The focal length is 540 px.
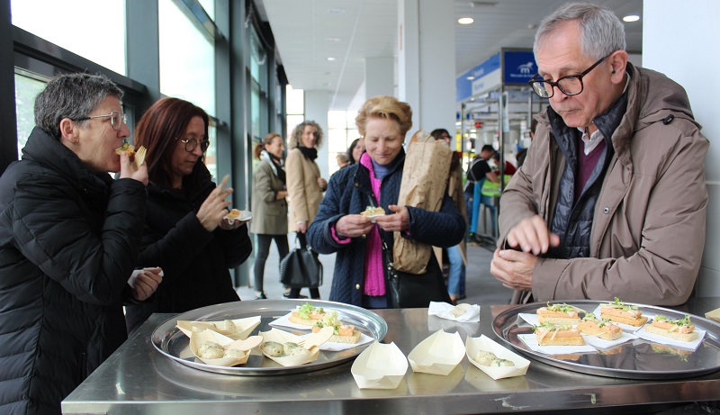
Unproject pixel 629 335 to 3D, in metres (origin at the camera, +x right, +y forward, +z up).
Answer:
(0.61, 1.21, -0.29)

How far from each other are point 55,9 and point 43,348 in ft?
5.20

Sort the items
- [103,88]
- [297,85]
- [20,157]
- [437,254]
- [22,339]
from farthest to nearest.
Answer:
[297,85]
[437,254]
[20,157]
[103,88]
[22,339]

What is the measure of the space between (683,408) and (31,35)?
2.29m

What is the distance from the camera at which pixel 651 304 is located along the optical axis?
1.43 meters

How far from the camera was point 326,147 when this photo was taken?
794 inches

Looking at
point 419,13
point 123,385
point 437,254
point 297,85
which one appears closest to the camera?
point 123,385

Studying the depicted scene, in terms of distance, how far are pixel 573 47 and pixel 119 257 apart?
1.36m

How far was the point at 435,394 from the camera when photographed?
3.08 ft

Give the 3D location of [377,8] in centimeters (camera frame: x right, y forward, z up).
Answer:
(26, 794, 295)

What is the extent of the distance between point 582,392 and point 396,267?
1.40 metres

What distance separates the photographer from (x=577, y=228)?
1.61 m

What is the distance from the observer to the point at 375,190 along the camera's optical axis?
8.09 ft

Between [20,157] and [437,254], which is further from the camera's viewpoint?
[437,254]

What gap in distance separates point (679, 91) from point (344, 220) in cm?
127

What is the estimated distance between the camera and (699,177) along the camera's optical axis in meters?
1.40

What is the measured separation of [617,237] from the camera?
148 cm

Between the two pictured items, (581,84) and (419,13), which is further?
(419,13)

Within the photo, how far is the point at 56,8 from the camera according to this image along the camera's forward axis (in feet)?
7.52

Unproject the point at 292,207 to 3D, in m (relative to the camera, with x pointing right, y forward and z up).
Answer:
(-0.69, 5.52, 0.00)

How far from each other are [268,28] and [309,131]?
6.13m

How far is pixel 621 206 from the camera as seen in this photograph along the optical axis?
148 centimetres
